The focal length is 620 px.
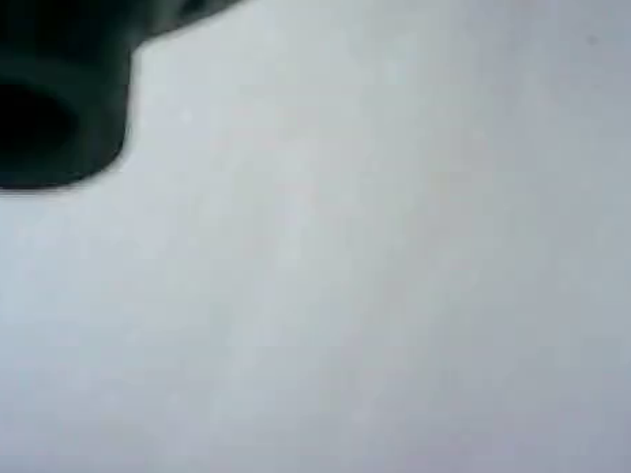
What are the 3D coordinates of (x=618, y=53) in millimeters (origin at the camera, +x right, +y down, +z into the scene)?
(91, -55, 189)

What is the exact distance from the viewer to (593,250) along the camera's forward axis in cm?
21.3

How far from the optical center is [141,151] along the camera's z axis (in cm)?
19.6

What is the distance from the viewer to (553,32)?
0.19m

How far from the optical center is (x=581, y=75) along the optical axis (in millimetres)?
191

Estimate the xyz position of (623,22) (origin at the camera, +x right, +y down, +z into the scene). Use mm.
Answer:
(91, -64, 186)

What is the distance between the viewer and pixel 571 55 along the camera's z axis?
189 millimetres

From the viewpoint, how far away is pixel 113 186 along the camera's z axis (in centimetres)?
20.0

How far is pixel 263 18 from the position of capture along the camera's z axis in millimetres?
182

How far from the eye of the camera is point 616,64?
190 millimetres

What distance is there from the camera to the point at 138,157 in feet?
0.65
